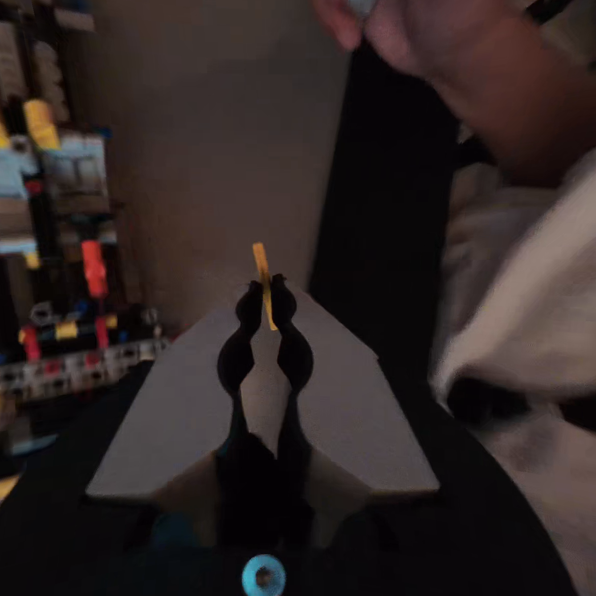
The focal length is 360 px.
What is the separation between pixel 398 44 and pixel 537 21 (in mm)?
522

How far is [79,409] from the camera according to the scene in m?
0.154

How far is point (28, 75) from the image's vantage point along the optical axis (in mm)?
146

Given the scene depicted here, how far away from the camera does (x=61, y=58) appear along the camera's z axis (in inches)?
6.88

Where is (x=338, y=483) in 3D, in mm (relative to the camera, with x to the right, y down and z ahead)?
(7, 35, 65)

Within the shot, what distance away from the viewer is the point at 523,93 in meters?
0.270

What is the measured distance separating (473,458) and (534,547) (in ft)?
0.055

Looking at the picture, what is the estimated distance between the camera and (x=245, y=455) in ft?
0.691

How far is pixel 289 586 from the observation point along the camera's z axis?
4.6 cm

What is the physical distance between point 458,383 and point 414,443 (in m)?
0.217

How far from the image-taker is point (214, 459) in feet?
0.216

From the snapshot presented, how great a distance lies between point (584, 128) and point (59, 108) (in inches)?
13.30

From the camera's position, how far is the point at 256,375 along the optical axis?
0.720ft

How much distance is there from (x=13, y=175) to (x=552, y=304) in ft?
0.988

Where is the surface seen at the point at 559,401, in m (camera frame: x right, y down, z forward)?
(0.162, 0.067, 0.234)

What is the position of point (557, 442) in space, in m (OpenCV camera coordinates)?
(0.157, 0.091, 0.226)

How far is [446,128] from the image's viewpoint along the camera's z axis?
0.938ft
